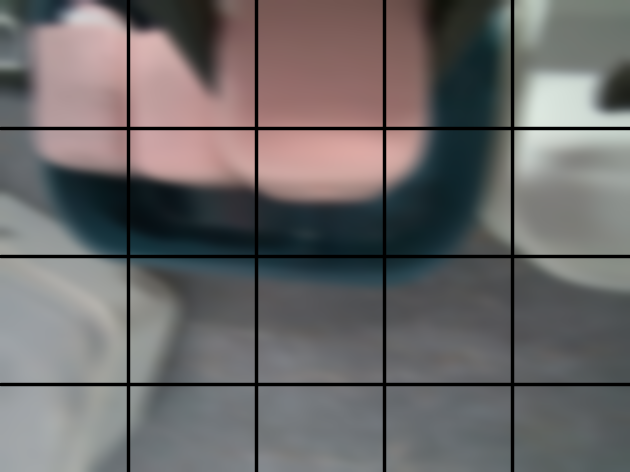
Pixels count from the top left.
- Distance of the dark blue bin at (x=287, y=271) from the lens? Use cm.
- 14.1 centimetres
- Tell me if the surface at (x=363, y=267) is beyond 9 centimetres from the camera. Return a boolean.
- true
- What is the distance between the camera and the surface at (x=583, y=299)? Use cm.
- 17.4 centimetres
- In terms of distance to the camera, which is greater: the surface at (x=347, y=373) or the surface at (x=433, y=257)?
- the surface at (x=347, y=373)
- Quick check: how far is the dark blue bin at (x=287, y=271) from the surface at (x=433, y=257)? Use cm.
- 7.4 centimetres
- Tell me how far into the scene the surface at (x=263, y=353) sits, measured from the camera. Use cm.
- 22.0 centimetres
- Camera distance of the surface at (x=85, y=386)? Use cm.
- 15.7 centimetres
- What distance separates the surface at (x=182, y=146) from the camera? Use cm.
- 12.9 centimetres
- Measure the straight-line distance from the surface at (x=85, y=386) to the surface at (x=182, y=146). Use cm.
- 14.4 centimetres
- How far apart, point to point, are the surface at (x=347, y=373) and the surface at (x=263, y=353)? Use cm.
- 7.1 centimetres
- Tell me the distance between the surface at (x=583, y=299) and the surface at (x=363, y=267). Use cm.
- 16.3 centimetres
